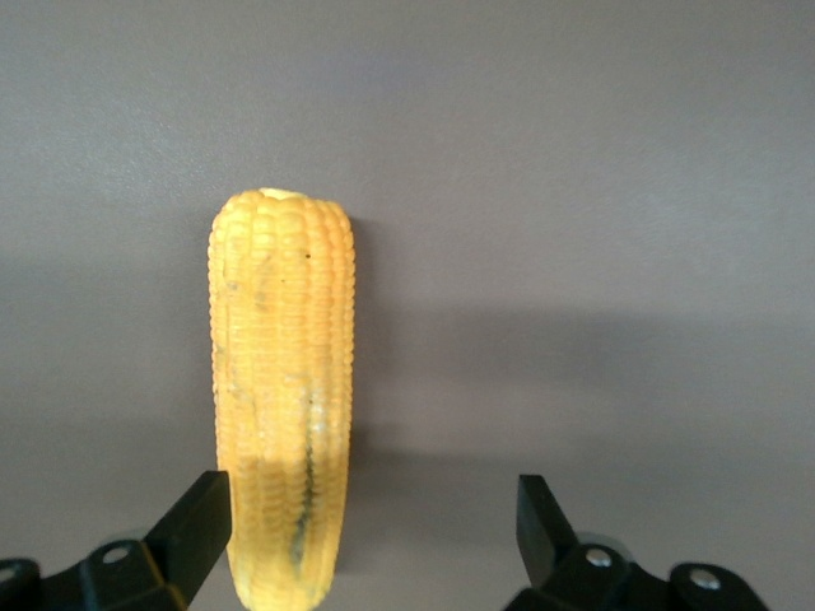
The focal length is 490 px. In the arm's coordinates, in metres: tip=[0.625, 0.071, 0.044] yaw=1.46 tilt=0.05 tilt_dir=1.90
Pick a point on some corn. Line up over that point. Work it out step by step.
Corn: pixel (282, 245)
Going straight down, the gripper lands at: (379, 438)
Gap right in the image ≈ -0.027 m
Gap up in the image ≈ 0.081 m
Image right, in the arm's axes = (cos(yaw), sin(yaw)) = (cos(1.46), sin(1.46)) = (0.111, 0.994)
Image up, in the arm's axes = (-sin(yaw), cos(yaw)) = (-0.994, 0.111)
Move = gap right × image right + gap up × image up = -0.027 × (0.111, 0.994) + 0.081 × (-0.994, 0.111) = (-0.084, -0.018) m
New position = tip + move = (0.625, 0.071) + (-0.084, -0.018) = (0.541, 0.053) m
Distance to move = √((-0.084)² + (-0.018)²) = 0.086 m
Already lined up (within 0.02 m)? 0.086 ≥ 0.02, so no
